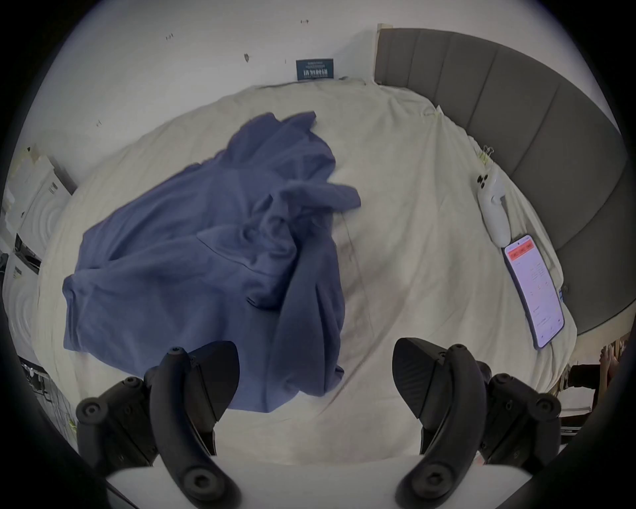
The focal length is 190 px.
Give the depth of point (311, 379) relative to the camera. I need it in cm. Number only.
11.0

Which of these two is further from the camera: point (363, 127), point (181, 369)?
point (363, 127)

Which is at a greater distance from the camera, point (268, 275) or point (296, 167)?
point (296, 167)

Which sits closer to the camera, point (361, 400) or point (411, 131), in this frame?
point (361, 400)

